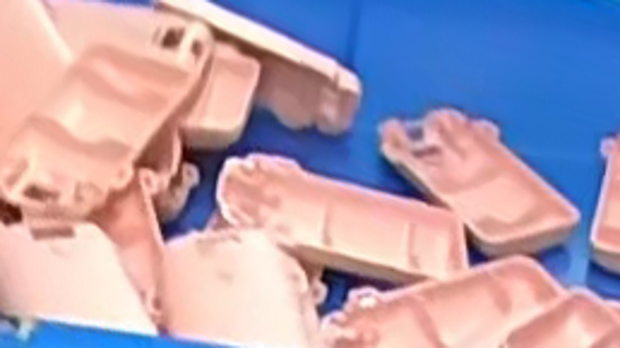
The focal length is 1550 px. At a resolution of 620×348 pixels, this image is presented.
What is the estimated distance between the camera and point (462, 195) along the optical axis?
64.4 centimetres

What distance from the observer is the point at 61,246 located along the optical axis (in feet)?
1.672

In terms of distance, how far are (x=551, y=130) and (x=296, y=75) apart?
11.9cm

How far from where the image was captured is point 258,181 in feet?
1.920

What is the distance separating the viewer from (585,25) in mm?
651

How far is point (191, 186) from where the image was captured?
612mm

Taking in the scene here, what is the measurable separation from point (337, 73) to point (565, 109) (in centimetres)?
10.7

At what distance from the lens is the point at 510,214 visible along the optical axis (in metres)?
0.628

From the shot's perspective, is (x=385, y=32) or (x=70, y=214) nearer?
(x=70, y=214)

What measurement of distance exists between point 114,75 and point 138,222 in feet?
0.228

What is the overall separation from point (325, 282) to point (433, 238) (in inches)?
1.96

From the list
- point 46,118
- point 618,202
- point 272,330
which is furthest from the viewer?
point 618,202

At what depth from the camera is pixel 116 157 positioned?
1.805ft

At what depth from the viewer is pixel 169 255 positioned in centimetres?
51.5

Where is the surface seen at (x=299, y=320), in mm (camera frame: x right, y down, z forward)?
(-4, 48, 510)

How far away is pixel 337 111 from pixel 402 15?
0.163 ft

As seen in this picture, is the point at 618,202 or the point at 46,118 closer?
the point at 46,118

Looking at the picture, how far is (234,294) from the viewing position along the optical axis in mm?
490

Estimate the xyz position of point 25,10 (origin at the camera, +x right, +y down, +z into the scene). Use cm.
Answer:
(-11.0, -6.3, 60.1)

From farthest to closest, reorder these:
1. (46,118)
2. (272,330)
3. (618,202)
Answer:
1. (618,202)
2. (46,118)
3. (272,330)

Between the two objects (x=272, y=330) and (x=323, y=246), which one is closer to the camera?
(x=272, y=330)

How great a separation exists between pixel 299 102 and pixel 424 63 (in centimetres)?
5.7

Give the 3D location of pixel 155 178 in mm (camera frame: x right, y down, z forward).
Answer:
(-56, 2, 565)
